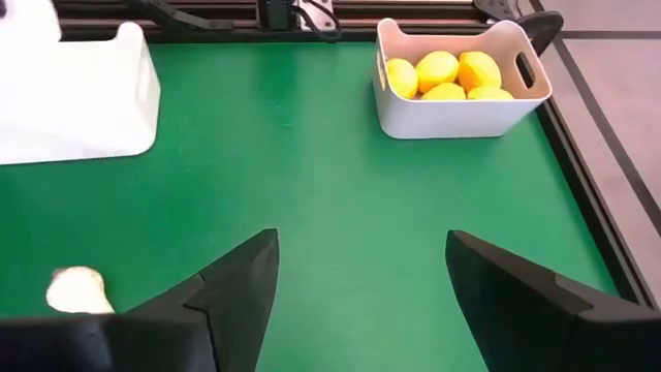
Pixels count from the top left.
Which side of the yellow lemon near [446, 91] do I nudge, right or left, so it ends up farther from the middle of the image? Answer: Left
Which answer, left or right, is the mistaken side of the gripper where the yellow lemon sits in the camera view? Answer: Left
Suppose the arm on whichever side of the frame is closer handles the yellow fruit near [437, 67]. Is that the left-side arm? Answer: No
